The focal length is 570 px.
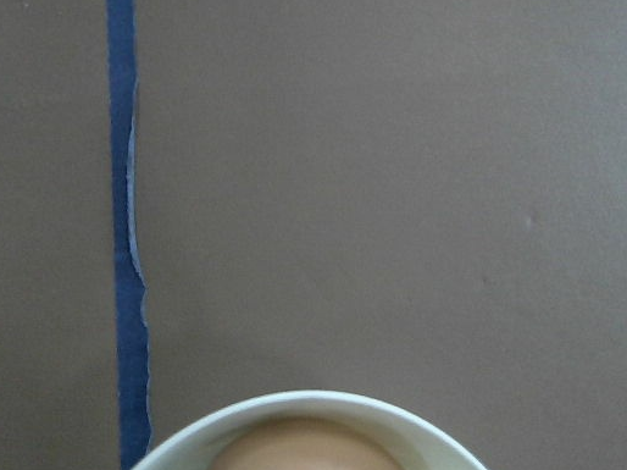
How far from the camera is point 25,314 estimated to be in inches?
7.10

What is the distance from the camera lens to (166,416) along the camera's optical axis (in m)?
0.180

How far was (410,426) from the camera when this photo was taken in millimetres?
157

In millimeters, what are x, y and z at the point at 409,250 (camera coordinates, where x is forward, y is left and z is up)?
(203, -34, -6)

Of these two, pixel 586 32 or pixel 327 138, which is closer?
pixel 327 138

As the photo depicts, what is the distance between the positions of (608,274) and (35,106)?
214 millimetres

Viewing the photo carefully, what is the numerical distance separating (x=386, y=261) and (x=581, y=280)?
0.073 m

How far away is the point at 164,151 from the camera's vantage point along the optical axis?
0.649 ft

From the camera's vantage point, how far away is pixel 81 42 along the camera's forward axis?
20.2 cm

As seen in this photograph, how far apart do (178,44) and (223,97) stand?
2.6cm

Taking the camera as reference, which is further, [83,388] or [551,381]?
[551,381]

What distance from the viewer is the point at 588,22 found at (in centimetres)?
23.3

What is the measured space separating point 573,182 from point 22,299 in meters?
0.200

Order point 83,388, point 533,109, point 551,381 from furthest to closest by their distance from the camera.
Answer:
point 533,109
point 551,381
point 83,388

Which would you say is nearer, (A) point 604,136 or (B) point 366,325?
(B) point 366,325

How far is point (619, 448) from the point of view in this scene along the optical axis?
7.79 inches

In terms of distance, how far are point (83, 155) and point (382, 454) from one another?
138 mm

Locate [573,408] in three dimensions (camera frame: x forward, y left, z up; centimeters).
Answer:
(19.9, -9.0, -6.0)

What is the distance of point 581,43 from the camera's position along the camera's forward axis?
231 millimetres

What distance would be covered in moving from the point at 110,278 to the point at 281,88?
0.298ft

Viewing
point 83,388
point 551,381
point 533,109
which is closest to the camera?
point 83,388

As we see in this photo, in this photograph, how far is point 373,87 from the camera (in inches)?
8.43

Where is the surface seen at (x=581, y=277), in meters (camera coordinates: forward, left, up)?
(0.209, -0.097, -0.016)
